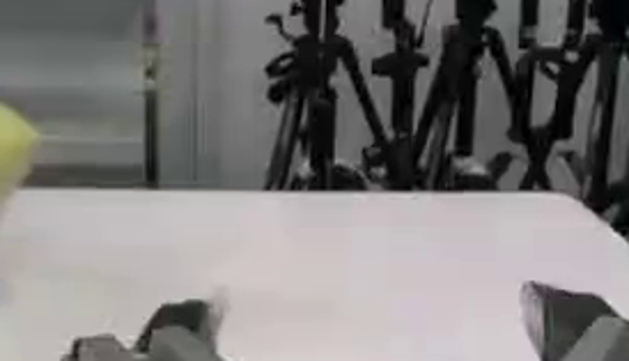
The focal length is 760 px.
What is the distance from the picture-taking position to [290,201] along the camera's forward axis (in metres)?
0.72

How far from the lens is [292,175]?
49.63 inches

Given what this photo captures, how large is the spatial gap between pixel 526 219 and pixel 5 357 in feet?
1.45

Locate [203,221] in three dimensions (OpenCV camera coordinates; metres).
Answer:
(-0.093, 0.034, 0.653)

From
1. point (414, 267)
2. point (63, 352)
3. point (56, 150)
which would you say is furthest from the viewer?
point (56, 150)

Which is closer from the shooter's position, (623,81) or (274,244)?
(274,244)

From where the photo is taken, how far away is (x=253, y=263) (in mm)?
568

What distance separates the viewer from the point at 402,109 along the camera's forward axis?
1.31m

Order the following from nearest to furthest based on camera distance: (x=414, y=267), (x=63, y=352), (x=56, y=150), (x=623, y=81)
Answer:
(x=63, y=352), (x=414, y=267), (x=56, y=150), (x=623, y=81)

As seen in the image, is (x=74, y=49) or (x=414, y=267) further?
(x=74, y=49)

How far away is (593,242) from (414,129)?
76.1 cm

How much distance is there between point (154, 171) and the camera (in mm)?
1069

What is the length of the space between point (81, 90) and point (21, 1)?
202 millimetres

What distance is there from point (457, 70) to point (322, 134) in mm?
293

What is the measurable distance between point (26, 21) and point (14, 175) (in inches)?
44.26

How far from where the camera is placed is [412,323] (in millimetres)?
473

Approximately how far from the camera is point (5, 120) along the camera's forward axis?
476 millimetres

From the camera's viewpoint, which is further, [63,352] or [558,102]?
[558,102]

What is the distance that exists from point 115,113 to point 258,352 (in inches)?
37.90

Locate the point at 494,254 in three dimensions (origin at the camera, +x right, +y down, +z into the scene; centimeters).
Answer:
(14.2, 5.7, 59.1)

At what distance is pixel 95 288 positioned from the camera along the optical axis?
51.8cm

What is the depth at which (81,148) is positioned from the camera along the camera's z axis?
115.4 centimetres

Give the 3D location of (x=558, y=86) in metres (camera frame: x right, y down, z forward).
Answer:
(0.480, -0.184, 1.456)
